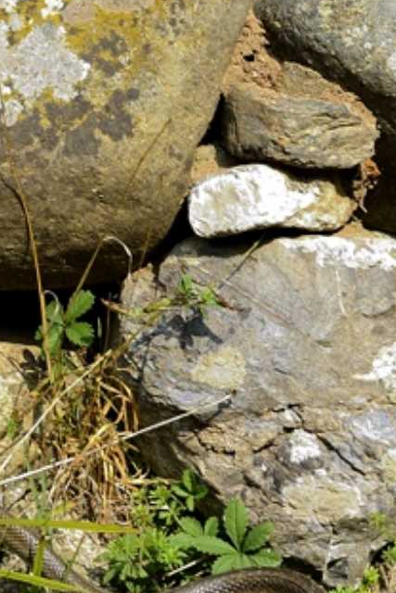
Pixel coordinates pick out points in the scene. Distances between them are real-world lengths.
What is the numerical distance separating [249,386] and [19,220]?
29.9 inches

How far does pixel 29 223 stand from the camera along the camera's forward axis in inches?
162

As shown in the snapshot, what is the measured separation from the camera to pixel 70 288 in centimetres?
442

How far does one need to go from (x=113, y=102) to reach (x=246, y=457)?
100 centimetres

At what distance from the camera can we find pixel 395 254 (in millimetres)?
4355

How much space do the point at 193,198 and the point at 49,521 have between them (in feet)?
3.21

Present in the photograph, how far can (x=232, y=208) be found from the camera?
423 cm

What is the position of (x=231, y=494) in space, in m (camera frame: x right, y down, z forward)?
(0.09, 0.53, 4.18)

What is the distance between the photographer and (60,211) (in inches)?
163

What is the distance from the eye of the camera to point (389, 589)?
4.12 m

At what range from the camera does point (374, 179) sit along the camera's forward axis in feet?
14.3

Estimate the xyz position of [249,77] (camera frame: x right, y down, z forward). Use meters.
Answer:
(0.14, -0.59, 4.30)

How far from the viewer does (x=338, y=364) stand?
4.21 m

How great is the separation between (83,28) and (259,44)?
0.51 m

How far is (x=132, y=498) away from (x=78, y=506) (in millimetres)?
153

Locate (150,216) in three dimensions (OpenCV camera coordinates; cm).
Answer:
(-13, -22, 422)

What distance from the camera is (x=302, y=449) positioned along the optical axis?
415 cm

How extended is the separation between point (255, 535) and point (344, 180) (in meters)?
1.01
